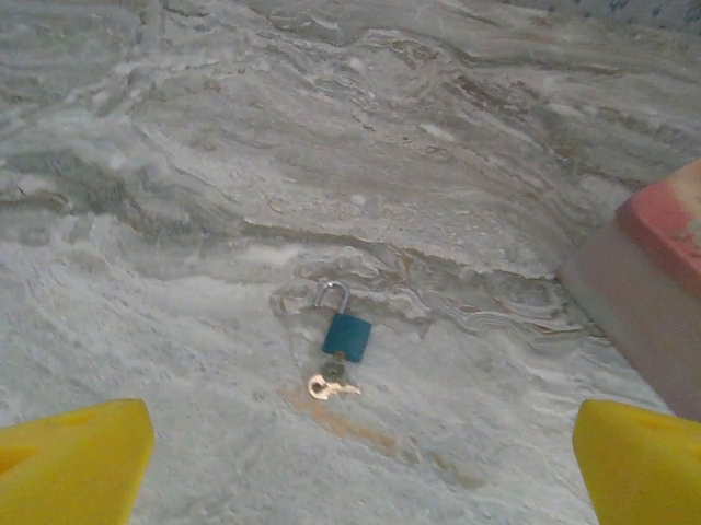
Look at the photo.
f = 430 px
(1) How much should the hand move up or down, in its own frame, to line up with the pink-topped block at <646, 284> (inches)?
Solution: Down 2.0 in.
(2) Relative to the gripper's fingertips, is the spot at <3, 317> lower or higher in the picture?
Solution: Higher.
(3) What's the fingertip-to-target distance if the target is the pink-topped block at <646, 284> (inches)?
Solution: 9.6 in.
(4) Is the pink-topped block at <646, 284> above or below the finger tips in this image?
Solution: Above.
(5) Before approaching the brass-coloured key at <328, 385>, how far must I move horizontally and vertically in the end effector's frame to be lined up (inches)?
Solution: Left 0.7 in, down 4.0 in.
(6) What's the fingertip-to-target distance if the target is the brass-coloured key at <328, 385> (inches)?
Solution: 6.4 in.
